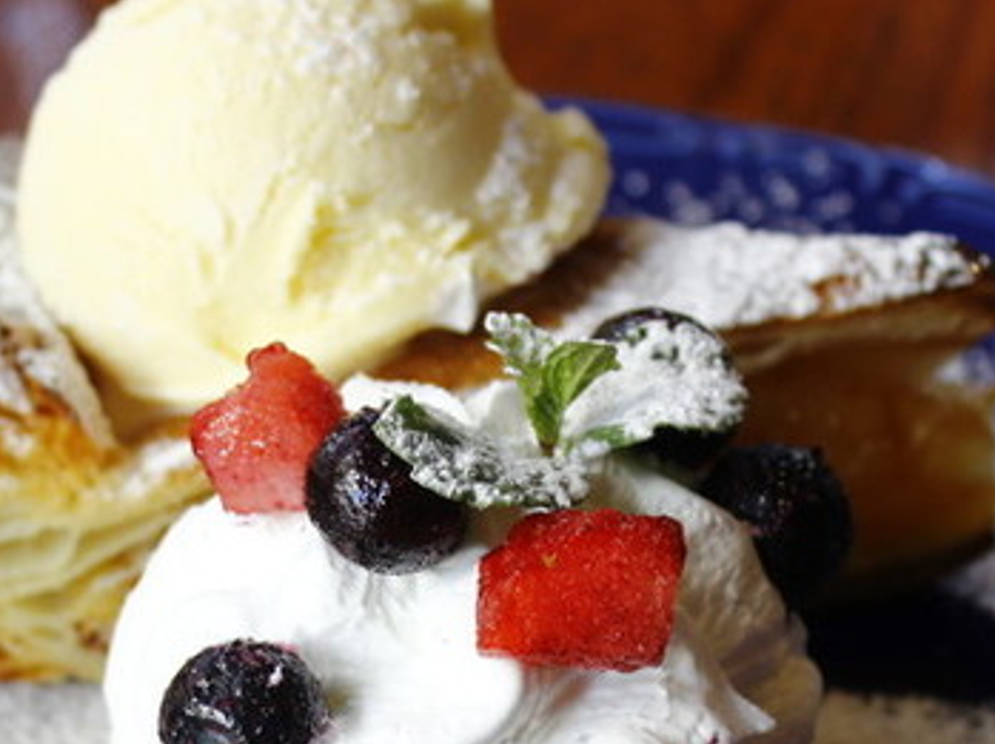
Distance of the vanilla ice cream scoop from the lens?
around 39.1 cm
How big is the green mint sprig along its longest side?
around 3.3 cm
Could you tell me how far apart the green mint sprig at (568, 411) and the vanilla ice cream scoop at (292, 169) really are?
around 5.8 cm
